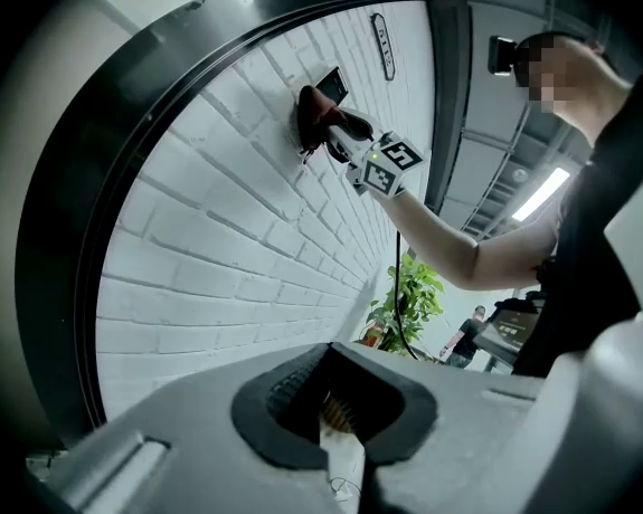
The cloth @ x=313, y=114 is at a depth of 24.7cm.
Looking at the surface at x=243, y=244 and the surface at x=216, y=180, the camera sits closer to the surface at x=216, y=180.
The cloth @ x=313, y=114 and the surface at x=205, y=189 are 21.6cm apart.
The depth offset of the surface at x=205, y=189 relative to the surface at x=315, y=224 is -24.6cm.
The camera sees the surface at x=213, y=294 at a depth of 27.2cm.
